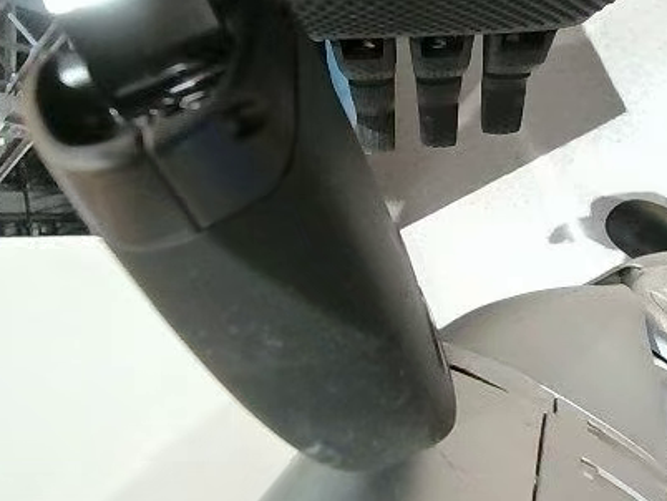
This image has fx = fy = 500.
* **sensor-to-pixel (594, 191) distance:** 61.6 cm
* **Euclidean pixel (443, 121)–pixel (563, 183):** 54.3 cm
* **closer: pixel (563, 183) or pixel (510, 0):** pixel (510, 0)
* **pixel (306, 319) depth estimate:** 6.6 cm
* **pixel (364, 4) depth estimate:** 6.6 cm
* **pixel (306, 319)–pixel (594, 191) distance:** 65.5 cm
